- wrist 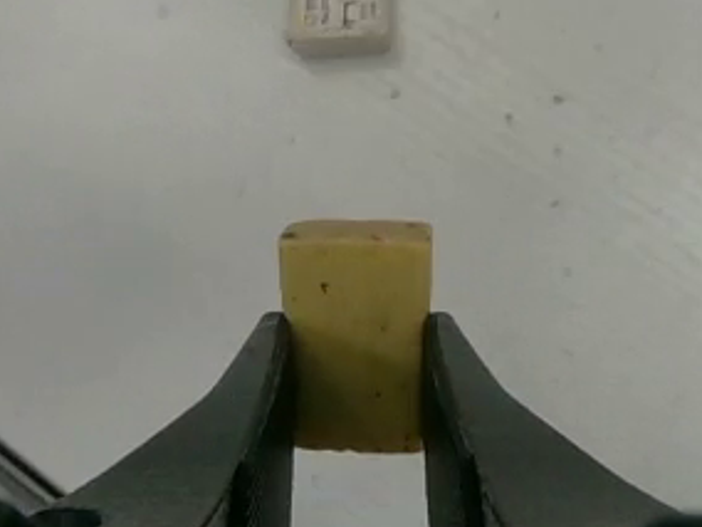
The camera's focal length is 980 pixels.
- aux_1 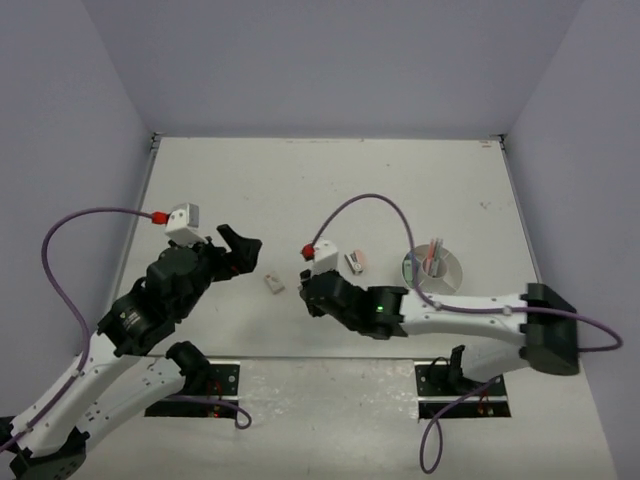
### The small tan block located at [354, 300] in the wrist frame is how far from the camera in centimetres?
Approx. 14.0 centimeters

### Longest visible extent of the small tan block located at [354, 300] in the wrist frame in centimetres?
Approx. 3.4 centimeters

